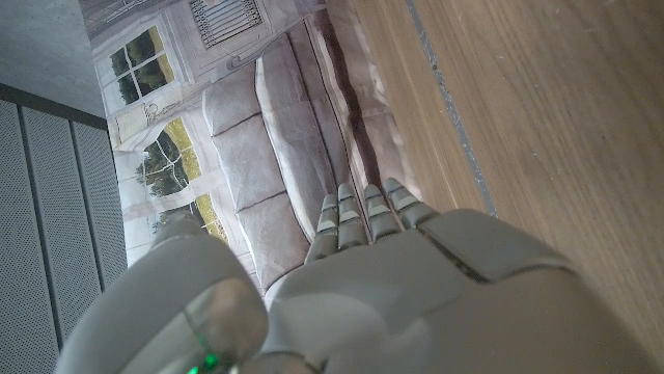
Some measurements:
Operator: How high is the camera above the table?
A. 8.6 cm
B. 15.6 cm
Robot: B
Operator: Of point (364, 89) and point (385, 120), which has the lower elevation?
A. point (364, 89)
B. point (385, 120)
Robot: B
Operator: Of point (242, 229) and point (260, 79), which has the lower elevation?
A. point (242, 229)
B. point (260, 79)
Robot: B
